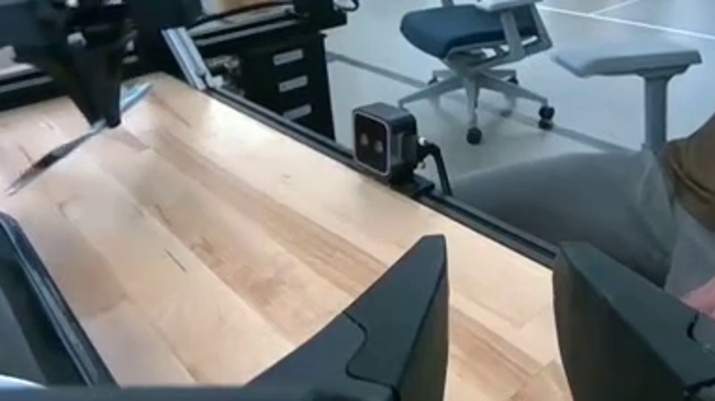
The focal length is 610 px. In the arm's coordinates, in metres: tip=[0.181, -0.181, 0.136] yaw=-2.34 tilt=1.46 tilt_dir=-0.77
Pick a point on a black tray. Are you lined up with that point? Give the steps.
Black tray: at (27, 344)
Where the gripper would land if lowered vertically: below the image
Error right in the image ≈ -0.232 m
Error up in the image ≈ 0.144 m
Image right, in the arm's axes = (cos(yaw), sin(yaw)) = (cos(-2.34), sin(-2.34)) = (-0.696, -0.718)
Image up, in the arm's axes = (-sin(yaw), cos(yaw)) = (0.718, -0.696)
Move = error right × image right + error up × image up = -0.232 × (-0.696, -0.718) + 0.144 × (0.718, -0.696) = (0.265, 0.066) m
Target = tip + move = (0.181, -0.181) + (0.265, 0.066) = (0.446, -0.115) m
Distance to move = √(0.265² + 0.066²) = 0.273 m
Lined up (within 0.02 m)? 0.273 ≥ 0.02, so no
